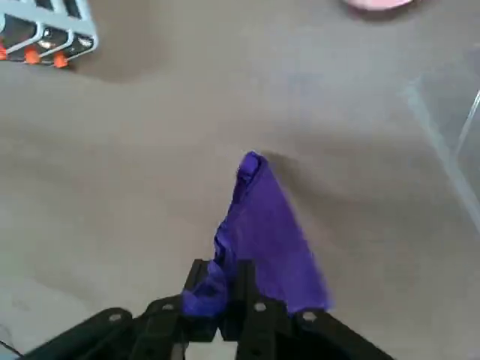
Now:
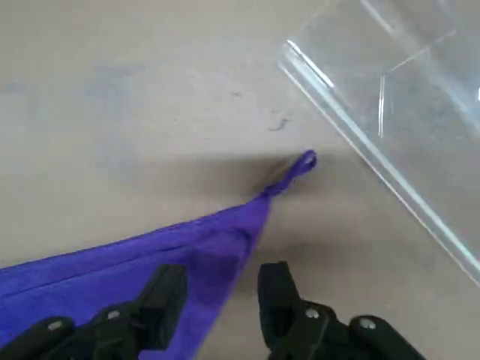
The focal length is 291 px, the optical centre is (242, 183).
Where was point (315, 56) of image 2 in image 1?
[418, 90]
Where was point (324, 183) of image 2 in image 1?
[404, 155]
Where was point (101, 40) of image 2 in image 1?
[308, 61]
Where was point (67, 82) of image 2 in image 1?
[284, 78]
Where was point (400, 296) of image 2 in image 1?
[428, 222]
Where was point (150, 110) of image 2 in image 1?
[323, 100]
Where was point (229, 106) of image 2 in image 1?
[364, 106]
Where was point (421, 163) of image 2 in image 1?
[461, 155]
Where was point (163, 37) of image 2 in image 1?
[340, 65]
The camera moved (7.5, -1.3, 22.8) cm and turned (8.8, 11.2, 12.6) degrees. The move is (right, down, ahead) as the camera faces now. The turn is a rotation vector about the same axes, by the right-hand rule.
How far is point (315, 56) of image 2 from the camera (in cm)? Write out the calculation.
Same point in image 1: (418, 90)
Lens distortion: small
Corrected for the turn = (418, 90) rotated by (-8.8, -11.2, -12.6) degrees = (326, 117)
Shift in y = 117 - 56 = 61 px
Pixels from centre = 117 - 183 = -66 px
Depth = (focal length * move down - pixels from centre * move ahead) / shift = (291 * (-1.3) - (-66) * 22.8) / 61 = (-378.3 - (-1504.8)) / 61 = 1126.5 / 61 = 18.5 cm
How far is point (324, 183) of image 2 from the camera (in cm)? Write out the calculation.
Same point in image 1: (404, 155)
Lens distortion: small
Corrected for the turn = (404, 155) rotated by (-8.8, -11.2, -12.6) degrees = (331, 174)
Shift in y = 174 - 183 = -9 px, too small to triangulate
Depth ≈ 20.3 cm
